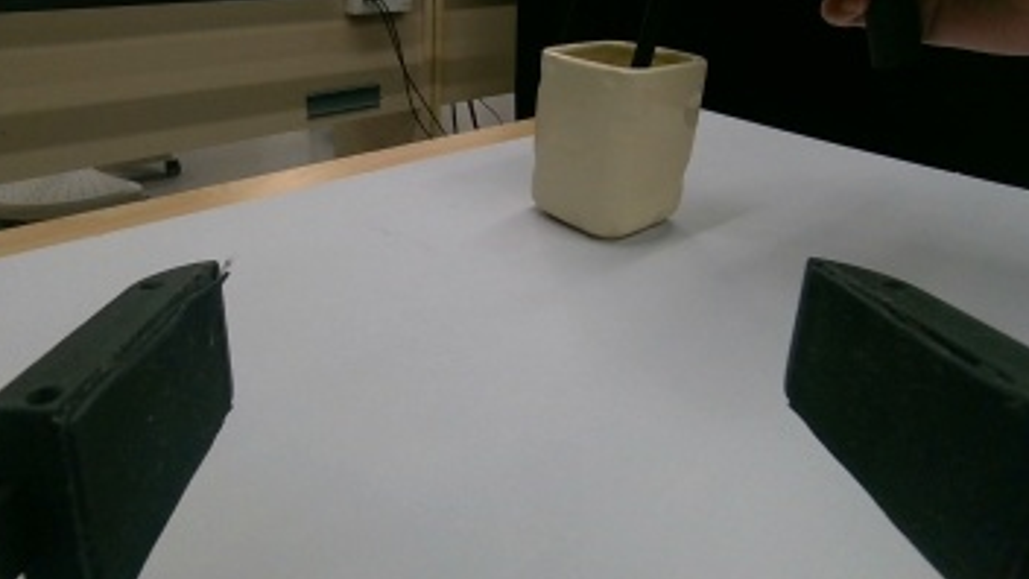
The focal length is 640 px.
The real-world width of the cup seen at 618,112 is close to 10 centimetres.
